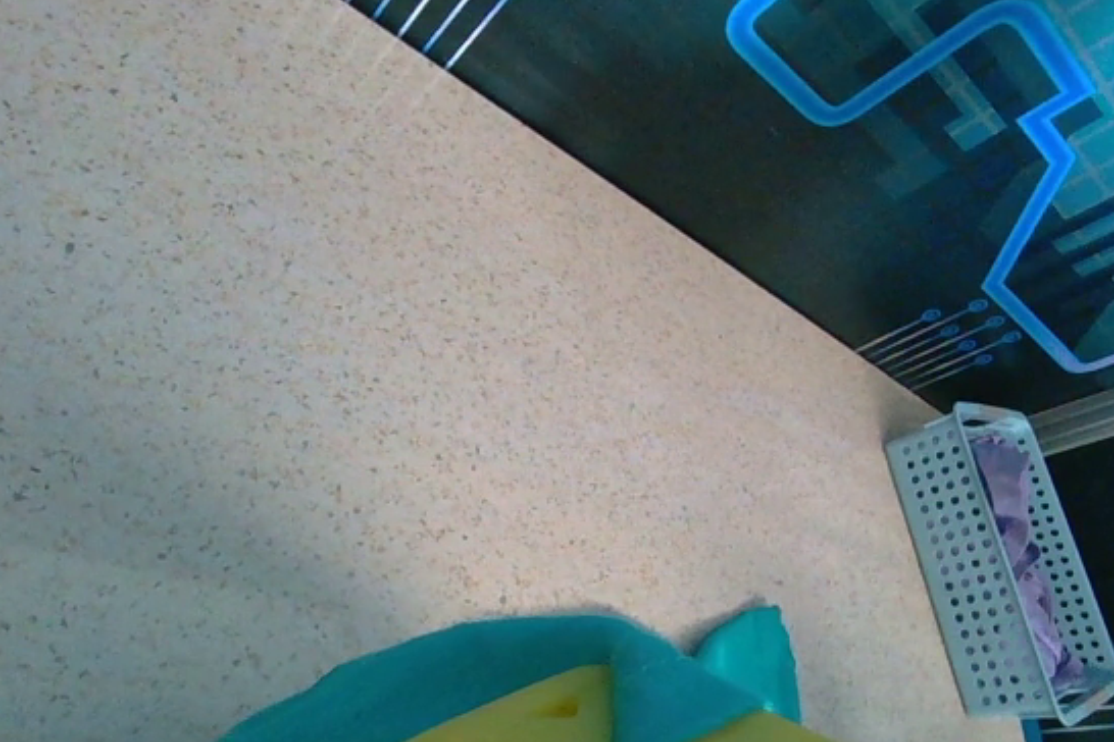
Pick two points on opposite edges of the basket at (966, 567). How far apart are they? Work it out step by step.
Physical size ≈ 27.2 cm
Opposite edges: (952, 415), (1052, 716)
Apparent size = sqrt((1052 - 952)^2 + (716 - 415)^2) = 317 px
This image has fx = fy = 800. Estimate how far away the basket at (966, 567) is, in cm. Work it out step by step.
Distance from the camera = focal length * physical size / apparent size = 800 * 27.2 / 317 = 68.6 cm
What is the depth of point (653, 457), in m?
0.545
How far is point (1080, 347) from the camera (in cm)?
81.4
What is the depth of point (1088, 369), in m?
0.850
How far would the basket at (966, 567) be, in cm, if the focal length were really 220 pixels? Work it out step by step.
Distance from the camera = focal length * physical size / apparent size = 220 * 27.2 / 317 = 18.9 cm
